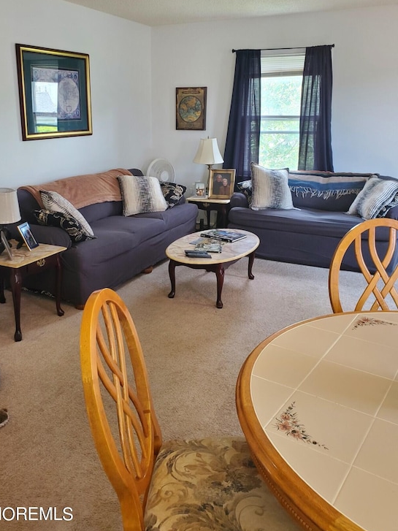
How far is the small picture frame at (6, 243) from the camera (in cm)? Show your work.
Edge pixels: (0, 230), (12, 259)
Actual span ≈ 20.8 cm
Span in the image = √((12 - 0)² + (259 - 230)²) = 31 px
Focal length ≈ 440 px
Depth = focal length × actual span / span in the image = 440 × 20.8 / 31 = 295.2 cm
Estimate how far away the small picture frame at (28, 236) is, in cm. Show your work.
Edge pixels: (21, 223), (34, 249)
Actual span ≈ 20.5 cm
Span in the image = √((34 - 21)² + (249 - 223)²) = 29 px
Depth = focal length × actual span / span in the image = 440 × 20.5 / 29 = 311.0 cm
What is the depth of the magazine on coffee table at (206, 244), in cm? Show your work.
Edge pixels: (190, 241), (222, 248)
Actual span ≈ 26.5 cm
Span in the image = √((222 - 190)² + (248 - 241)²) = 33 px
Depth = focal length × actual span / span in the image = 440 × 26.5 / 33 = 353.3 cm
